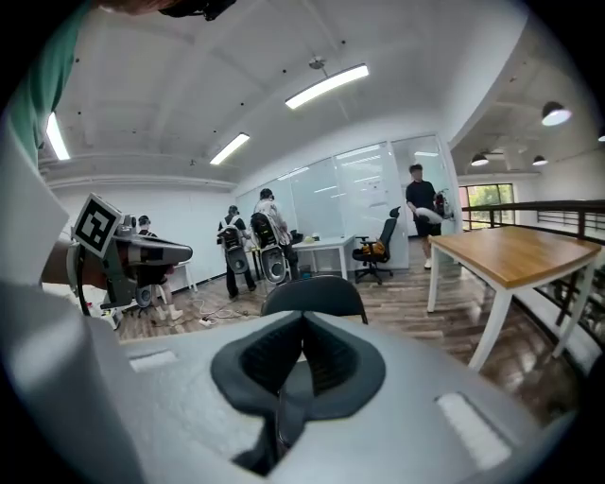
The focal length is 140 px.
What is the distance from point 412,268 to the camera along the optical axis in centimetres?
222.6

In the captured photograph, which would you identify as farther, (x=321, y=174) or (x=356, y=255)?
(x=321, y=174)

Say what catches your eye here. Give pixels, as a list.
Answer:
- backrest (314,296)

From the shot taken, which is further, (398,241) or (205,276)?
(205,276)

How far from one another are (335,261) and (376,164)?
84.08 inches

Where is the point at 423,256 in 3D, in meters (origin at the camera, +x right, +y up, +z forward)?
(2.674, -0.380, 2.653)

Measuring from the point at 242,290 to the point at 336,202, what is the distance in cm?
262.2

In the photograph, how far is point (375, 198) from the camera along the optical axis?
244.6 cm

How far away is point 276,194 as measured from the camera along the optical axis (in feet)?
11.44

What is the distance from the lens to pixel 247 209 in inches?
160.57

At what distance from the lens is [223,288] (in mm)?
2858

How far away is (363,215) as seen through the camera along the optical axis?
2.60 m

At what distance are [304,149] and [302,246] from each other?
2.29m

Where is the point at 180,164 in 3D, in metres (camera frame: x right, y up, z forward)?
(-3.434, 2.074, 2.924)

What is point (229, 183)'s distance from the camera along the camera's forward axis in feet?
12.69

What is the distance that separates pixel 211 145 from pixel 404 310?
17.138 feet

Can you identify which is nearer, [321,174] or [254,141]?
[321,174]

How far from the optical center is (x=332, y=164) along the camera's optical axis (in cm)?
273.8
